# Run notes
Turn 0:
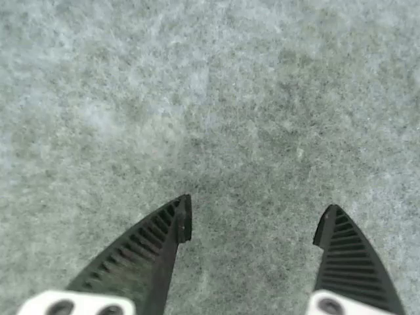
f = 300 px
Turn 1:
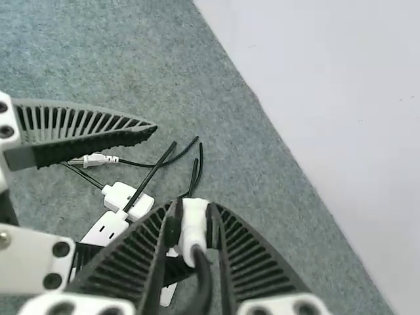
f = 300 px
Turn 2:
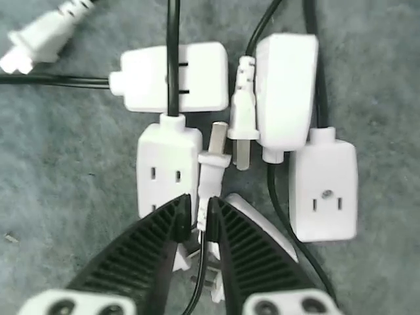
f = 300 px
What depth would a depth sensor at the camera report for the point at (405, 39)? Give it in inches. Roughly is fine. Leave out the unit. 6
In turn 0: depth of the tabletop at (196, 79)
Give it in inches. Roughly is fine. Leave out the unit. 6
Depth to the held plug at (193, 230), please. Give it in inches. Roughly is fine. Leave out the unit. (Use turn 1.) 5
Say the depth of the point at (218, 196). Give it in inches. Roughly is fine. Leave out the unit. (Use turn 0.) 7
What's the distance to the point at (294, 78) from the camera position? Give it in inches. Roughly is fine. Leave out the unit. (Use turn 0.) 7
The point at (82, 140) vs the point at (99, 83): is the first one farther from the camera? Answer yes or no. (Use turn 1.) no
